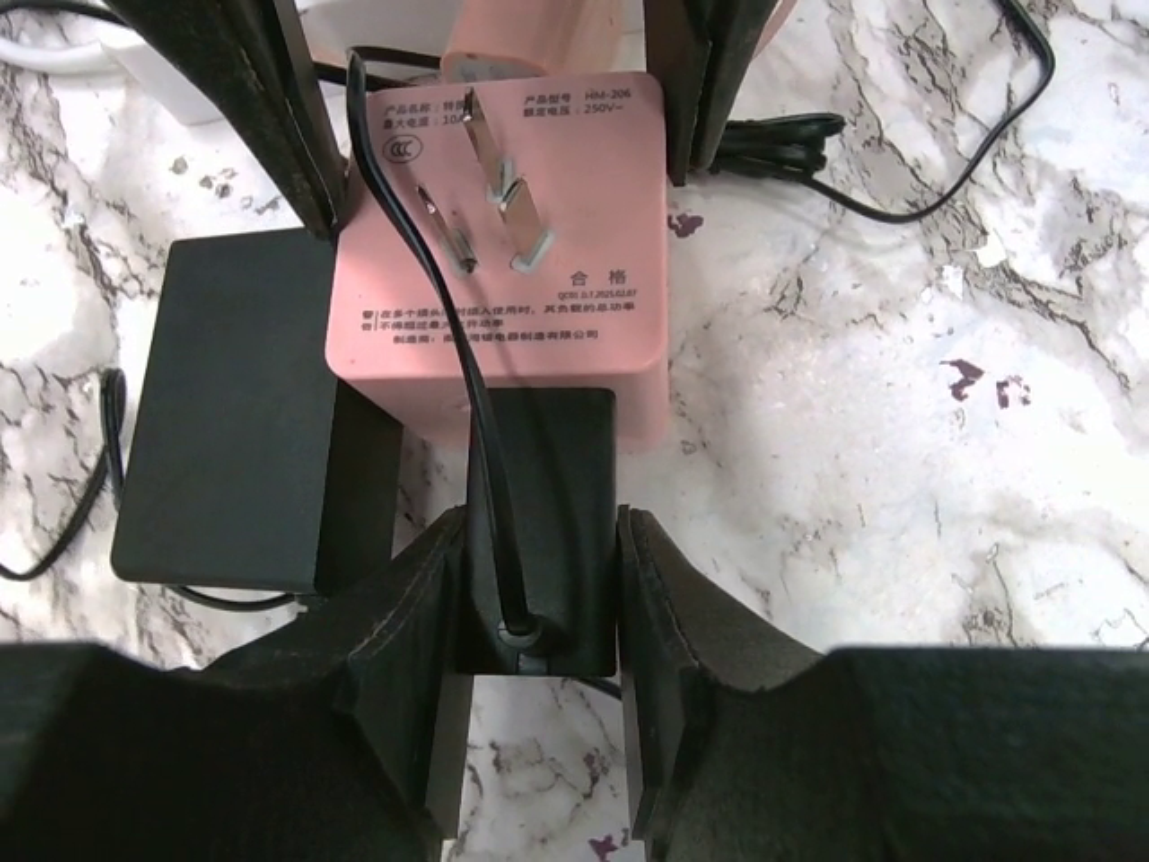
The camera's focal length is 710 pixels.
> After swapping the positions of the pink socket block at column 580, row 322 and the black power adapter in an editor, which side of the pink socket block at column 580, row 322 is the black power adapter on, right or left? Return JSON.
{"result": "right"}
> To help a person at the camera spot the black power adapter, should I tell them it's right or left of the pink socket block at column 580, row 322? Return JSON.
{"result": "left"}
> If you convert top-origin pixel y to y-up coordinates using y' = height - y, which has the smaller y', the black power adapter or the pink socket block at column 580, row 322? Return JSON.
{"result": "the black power adapter"}
